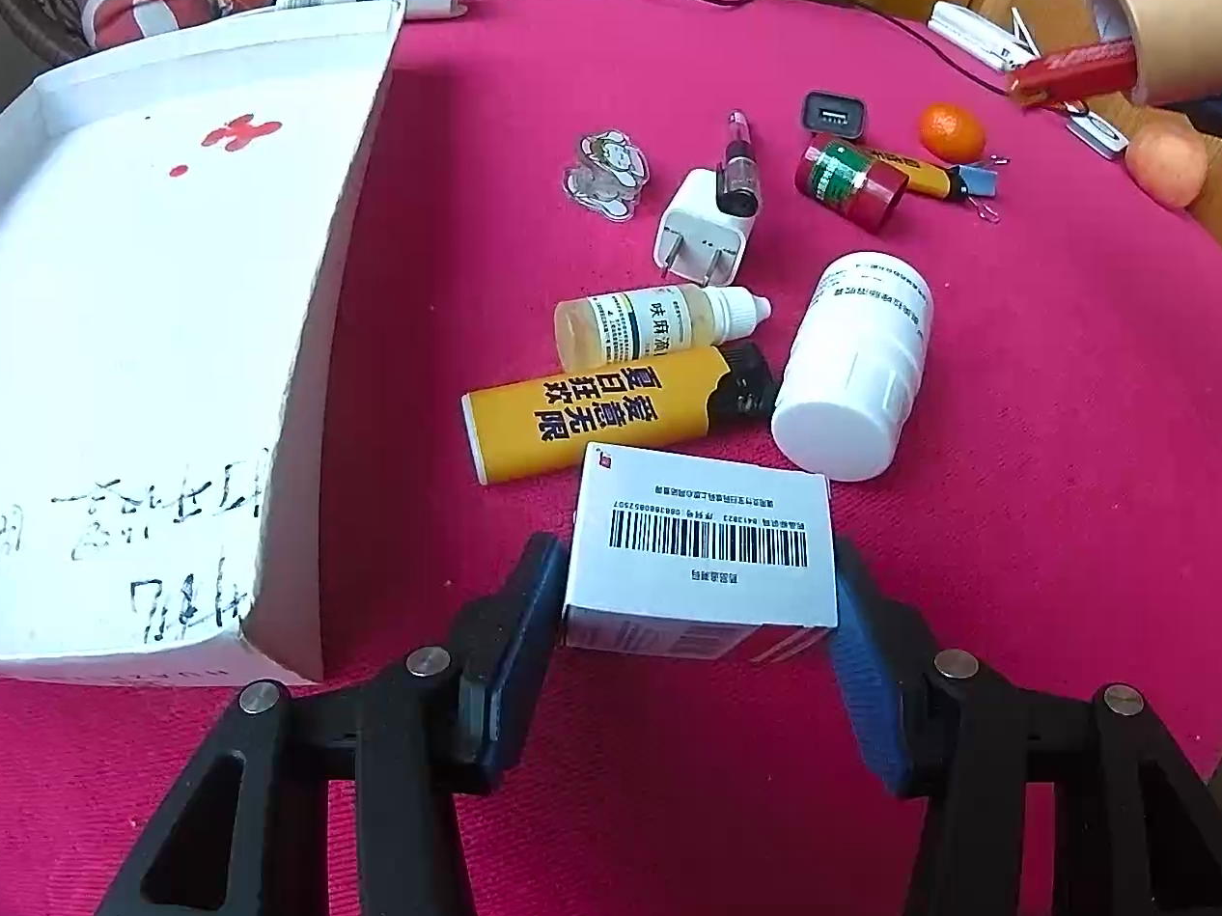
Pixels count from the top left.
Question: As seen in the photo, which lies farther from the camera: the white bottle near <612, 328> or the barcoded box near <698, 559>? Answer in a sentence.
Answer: The more distant is the white bottle.

